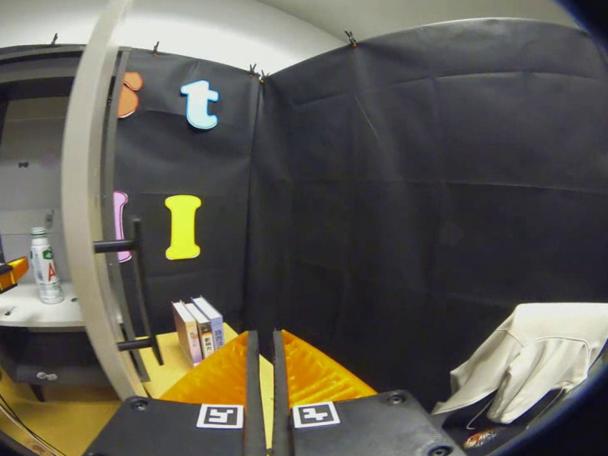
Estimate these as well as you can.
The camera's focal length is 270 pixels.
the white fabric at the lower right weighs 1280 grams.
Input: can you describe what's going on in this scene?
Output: a gripper with orange fingers points toward a corner covered in black sheeting, with colorful letter cutouts stuck on the left side. there's an open door with a black handle on the left, a bottle on a white shelf behind it, and a few books standing nearby. some white fabric hangs at the lower right.
Input: Range to the spot at column 183, row 283? Use a full sentence.
Output: From the lens, the spot at column 183, row 283 is about 93.3 cm away.
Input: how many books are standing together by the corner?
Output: three books
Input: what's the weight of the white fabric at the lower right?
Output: 1280 grams
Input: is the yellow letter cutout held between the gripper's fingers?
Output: no, it's stuck on the black sheeting.
